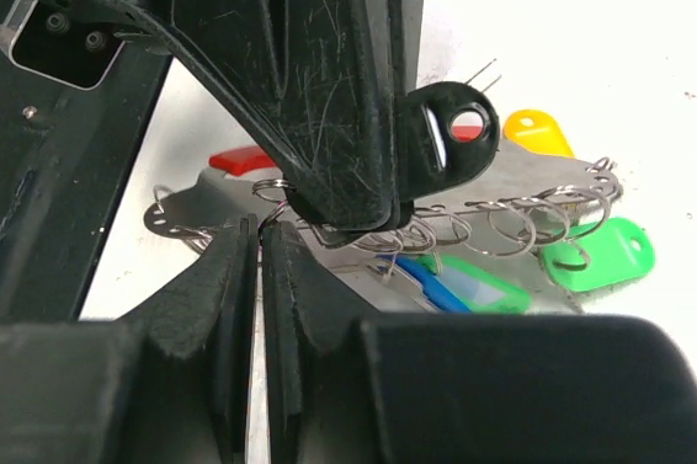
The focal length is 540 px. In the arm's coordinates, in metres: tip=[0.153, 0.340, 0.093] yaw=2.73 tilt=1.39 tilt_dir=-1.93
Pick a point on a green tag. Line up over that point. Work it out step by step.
Green tag: at (620, 249)
Going straight down, the gripper lands at: (318, 308)
Gap right in the image ~ 0.116 m
Gap up in the image ~ 0.014 m
Image right, in the arm's axes = (cos(yaw), sin(yaw)) = (cos(2.73), sin(2.73)) = (-0.916, 0.400)
Image up, in the arm's axes = (-sin(yaw), cos(yaw)) = (-0.400, -0.916)
Move = gap right * image right + gap up * image up = 0.116 * (-0.916, 0.400) + 0.014 * (-0.400, -0.916) = (-0.112, 0.034) m
Target = tip + move = (0.153, 0.340) + (-0.112, 0.034) = (0.041, 0.374) m
Length of the move = sqrt((-0.112)**2 + 0.034**2) = 0.117 m
Lined up to begin with (within 0.02 m)? 0.117 >= 0.02, so no
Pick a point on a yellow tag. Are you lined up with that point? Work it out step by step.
Yellow tag: at (532, 128)
Going straight down, the gripper lands at: (318, 308)
Gap right in the image ~ 0.098 m
Gap up in the image ~ 0.069 m
Image right, in the arm's axes = (cos(yaw), sin(yaw)) = (cos(2.73), sin(2.73)) = (-0.916, 0.400)
Image up, in the arm's axes = (-sin(yaw), cos(yaw)) = (-0.400, -0.916)
Move = gap right * image right + gap up * image up = 0.098 * (-0.916, 0.400) + 0.069 * (-0.400, -0.916) = (-0.117, -0.024) m
Target = tip + move = (0.153, 0.340) + (-0.117, -0.024) = (0.036, 0.316) m
Length of the move = sqrt((-0.117)**2 + (-0.024)**2) = 0.119 m
Lined up (within 0.02 m)? 0.119 >= 0.02, so no
